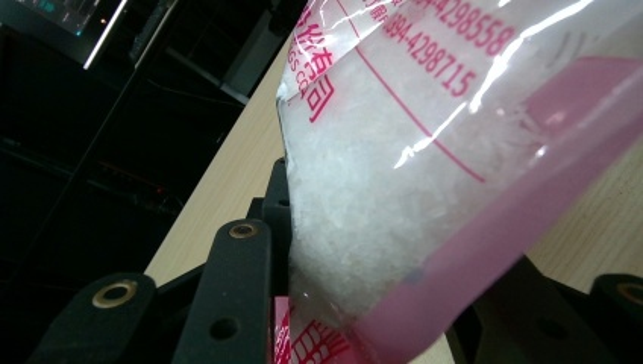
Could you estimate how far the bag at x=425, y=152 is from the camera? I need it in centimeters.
approximately 6.1 centimeters

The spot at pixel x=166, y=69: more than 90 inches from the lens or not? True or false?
false

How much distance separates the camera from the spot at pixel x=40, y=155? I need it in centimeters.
approximately 141.0 centimeters

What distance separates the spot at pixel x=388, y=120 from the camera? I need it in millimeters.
approximately 69 millimeters

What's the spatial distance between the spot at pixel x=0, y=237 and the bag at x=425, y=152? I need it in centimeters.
approximately 170.7 centimeters

